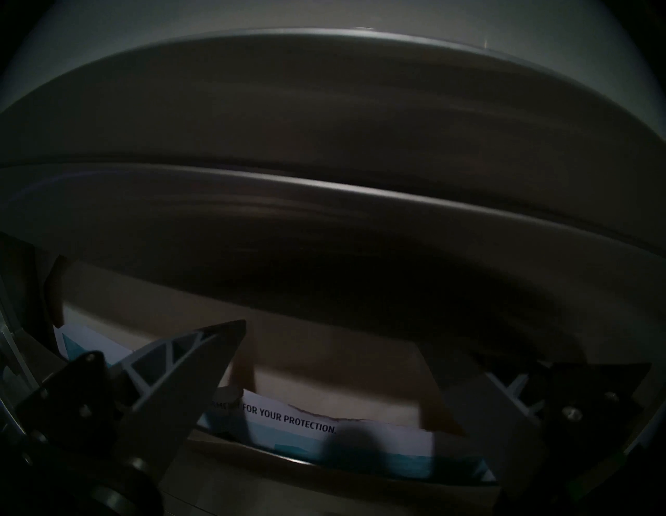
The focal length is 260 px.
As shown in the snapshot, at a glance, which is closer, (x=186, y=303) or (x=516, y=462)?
(x=516, y=462)

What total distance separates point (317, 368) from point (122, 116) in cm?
11.4

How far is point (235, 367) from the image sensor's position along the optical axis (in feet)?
0.389

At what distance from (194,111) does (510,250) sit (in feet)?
0.224

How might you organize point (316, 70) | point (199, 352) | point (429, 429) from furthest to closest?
1. point (429, 429)
2. point (199, 352)
3. point (316, 70)

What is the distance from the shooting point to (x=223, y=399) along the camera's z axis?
10.7 centimetres

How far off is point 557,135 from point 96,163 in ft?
0.330

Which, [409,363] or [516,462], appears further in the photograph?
[409,363]

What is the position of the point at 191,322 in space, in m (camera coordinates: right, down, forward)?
(-0.069, 0.034, 0.122)

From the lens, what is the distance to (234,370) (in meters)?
0.119

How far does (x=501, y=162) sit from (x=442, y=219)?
14 millimetres

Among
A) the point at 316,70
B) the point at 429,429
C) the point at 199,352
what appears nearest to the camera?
the point at 316,70

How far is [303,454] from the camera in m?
0.101

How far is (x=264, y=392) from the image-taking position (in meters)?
0.116

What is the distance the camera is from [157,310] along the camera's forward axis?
0.406 feet

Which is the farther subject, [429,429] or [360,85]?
[429,429]

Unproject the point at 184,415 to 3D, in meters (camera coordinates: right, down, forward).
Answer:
(-0.044, 0.049, 0.069)

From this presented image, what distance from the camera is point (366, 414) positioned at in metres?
0.110

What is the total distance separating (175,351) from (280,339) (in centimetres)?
4.8

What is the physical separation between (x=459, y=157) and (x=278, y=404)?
11.5 centimetres

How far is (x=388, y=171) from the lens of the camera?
4.5 centimetres

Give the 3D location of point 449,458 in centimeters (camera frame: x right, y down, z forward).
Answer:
(5.3, 8.9, 9.5)

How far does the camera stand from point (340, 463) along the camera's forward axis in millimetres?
99
